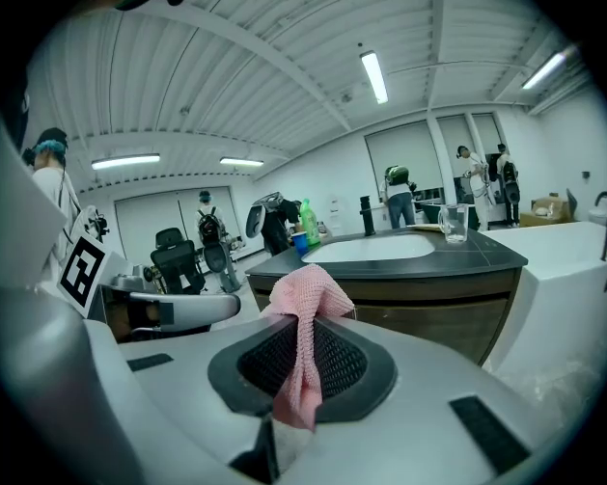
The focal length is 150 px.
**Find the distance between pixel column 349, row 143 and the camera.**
It's roughly 10.4 feet from the lens.

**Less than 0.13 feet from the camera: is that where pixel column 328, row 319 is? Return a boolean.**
False

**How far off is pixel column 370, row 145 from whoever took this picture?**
Pixel column 370, row 145 sits about 9.8 feet away.

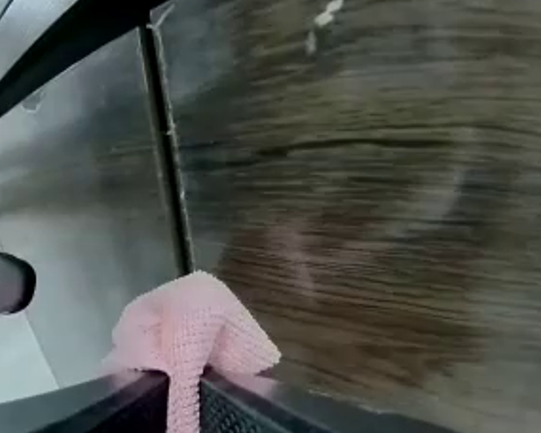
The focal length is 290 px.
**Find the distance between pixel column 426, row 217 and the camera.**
It's roughly 0.3 feet from the lens.

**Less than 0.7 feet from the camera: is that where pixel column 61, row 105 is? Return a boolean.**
True

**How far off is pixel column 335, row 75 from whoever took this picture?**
Pixel column 335, row 75 sits about 0.3 feet away.

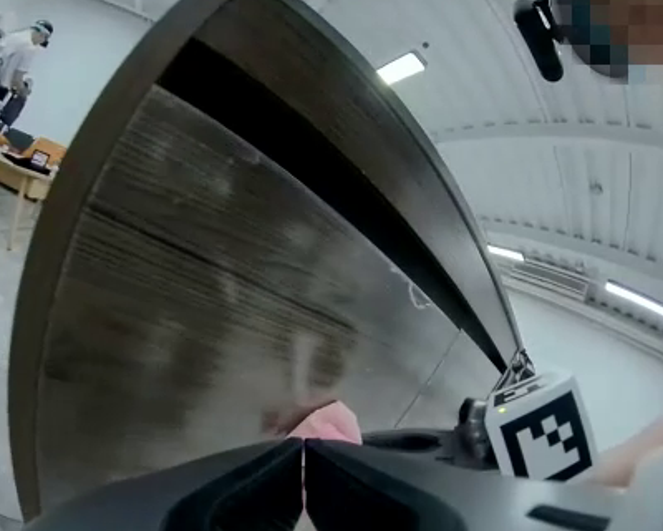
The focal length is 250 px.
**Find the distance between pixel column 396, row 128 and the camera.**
It's roughly 0.5 feet from the lens.

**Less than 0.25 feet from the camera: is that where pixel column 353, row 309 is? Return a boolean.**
False

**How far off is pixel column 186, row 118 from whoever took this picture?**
Pixel column 186, row 118 sits about 0.3 feet away.

